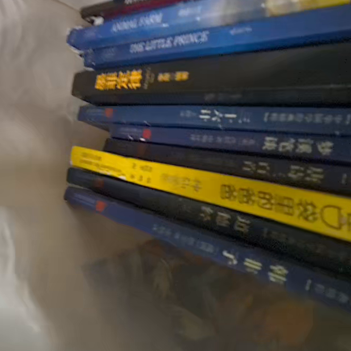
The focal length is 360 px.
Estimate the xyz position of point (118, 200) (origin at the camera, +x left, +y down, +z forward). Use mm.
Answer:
(30, 12, 181)

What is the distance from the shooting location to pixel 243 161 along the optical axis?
150 millimetres

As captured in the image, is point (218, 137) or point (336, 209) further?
point (218, 137)

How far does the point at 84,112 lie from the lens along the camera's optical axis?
0.197 m

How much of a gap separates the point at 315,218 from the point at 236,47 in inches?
2.75

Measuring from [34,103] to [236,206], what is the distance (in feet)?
0.424

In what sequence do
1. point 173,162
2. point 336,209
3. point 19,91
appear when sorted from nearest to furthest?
point 336,209
point 173,162
point 19,91

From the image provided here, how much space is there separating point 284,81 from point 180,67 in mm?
48

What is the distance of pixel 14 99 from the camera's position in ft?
0.631

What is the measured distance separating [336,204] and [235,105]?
5.5 centimetres

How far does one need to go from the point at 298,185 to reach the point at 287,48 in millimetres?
47

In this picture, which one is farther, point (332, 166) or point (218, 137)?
point (218, 137)

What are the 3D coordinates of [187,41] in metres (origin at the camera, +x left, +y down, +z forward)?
(-0.004, -0.055, 0.163)

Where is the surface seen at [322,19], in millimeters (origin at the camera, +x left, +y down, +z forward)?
(-49, -49, 132)

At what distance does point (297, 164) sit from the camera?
137mm

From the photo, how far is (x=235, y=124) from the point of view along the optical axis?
0.153 metres

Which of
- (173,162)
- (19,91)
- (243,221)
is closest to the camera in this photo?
(243,221)

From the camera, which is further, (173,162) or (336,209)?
(173,162)

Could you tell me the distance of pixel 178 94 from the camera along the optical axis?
166mm

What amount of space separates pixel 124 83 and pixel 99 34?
0.027 metres

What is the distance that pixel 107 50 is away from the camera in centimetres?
18.4

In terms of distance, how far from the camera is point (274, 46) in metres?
0.144

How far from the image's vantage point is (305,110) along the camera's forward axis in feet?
0.451
